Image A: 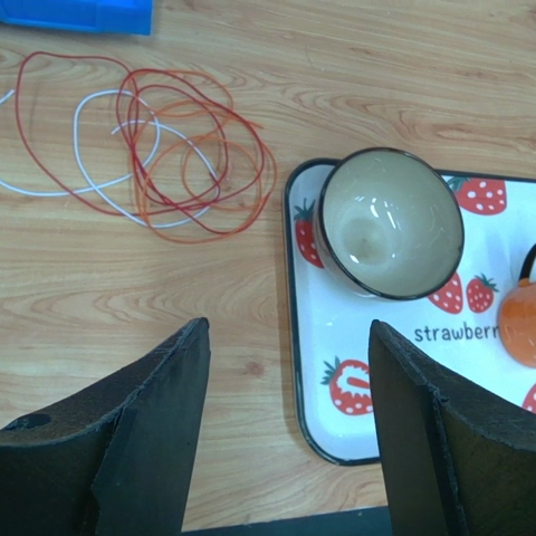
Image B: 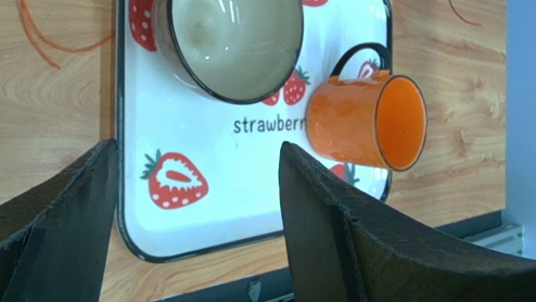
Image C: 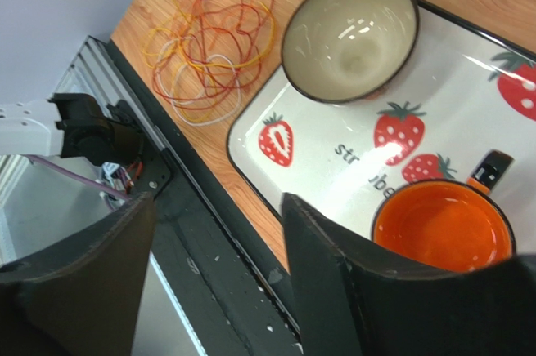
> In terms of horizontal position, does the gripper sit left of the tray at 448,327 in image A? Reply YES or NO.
YES
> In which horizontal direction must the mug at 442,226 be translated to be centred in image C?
left
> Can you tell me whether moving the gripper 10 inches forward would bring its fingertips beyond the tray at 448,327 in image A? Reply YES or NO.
YES
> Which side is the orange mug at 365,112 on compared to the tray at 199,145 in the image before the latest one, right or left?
right
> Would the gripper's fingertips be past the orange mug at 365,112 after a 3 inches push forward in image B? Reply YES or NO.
NO
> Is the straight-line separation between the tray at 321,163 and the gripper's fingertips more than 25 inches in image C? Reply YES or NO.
NO
